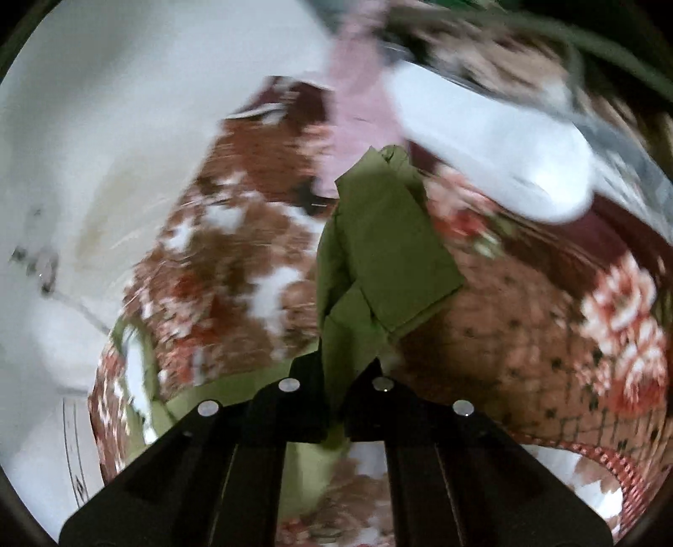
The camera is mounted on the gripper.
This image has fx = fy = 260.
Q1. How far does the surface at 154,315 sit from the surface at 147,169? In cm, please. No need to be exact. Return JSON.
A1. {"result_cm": 44}

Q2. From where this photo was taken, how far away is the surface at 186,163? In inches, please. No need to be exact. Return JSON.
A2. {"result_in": 25}

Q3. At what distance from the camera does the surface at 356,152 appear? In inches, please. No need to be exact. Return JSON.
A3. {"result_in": 16}

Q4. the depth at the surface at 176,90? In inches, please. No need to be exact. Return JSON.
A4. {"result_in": 18}

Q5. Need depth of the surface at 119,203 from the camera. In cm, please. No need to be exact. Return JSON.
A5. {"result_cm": 57}

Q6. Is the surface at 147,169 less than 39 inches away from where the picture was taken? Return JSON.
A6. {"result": true}

